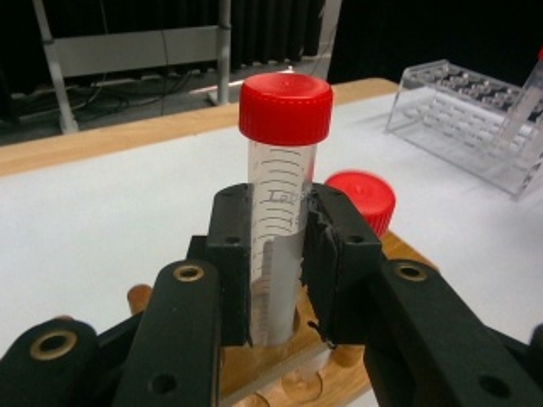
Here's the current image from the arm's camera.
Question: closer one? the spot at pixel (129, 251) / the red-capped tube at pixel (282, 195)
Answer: the red-capped tube at pixel (282, 195)

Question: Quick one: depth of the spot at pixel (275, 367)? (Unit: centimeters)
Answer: 11.4 cm

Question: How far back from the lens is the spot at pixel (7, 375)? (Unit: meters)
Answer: 0.048 m

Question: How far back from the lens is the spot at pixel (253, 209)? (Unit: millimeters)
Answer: 85 mm

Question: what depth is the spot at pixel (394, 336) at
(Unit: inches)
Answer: 2.7 in

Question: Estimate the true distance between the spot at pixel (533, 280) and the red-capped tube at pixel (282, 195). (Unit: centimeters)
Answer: 27.5 cm

